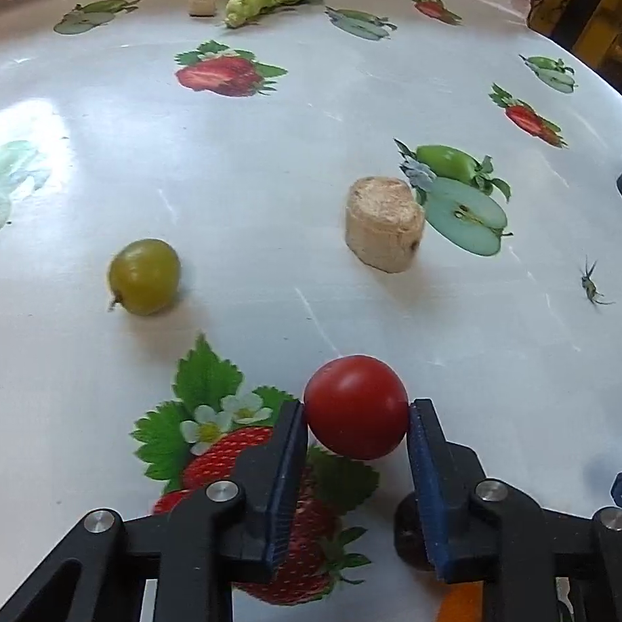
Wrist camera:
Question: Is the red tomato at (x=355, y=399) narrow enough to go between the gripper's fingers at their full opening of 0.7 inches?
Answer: no

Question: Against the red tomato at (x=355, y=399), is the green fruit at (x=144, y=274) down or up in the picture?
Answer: up

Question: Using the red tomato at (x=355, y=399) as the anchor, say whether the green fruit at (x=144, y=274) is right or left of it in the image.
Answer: left

